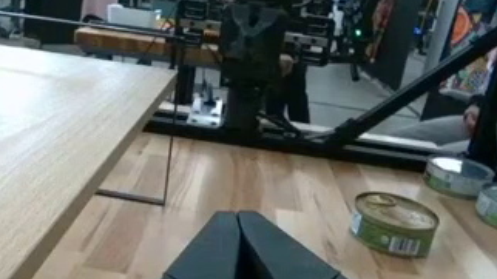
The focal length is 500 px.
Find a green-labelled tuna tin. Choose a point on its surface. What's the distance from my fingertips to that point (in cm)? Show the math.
Where the fingertips would meet: at (241, 236), depth ≈ 11.0 cm
Green-labelled tuna tin: at (395, 224), depth ≈ 49.4 cm
Forward = object depth − fingertip depth = 49.4 − 11.0 = 38.4 cm
Right of the fingertips ≈ 18.9 cm
Down from the fingertips ≈ 5.5 cm
Distance = √(forward² + right² + down²) = √(38.4² + 18.9² + 5.5²) = 43.2 cm
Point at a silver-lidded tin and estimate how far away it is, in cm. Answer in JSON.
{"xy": [457, 176], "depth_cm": 67.2}
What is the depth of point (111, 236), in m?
0.470
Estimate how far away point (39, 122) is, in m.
0.309
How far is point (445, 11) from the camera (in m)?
4.736
